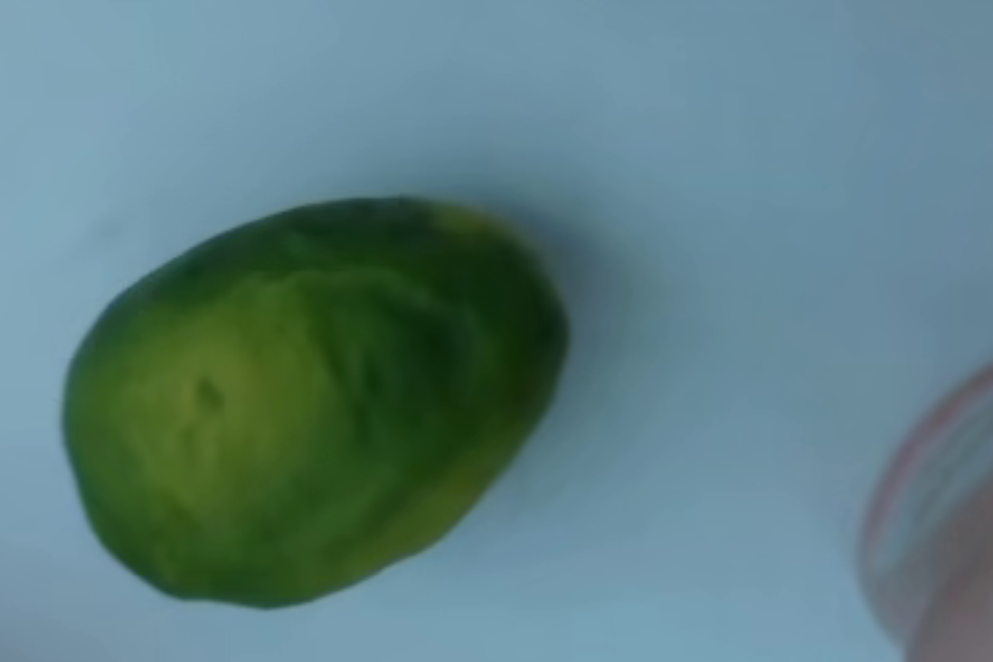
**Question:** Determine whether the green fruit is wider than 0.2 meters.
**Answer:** No.

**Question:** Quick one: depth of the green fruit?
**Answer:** Estimated at 0.247 meters.

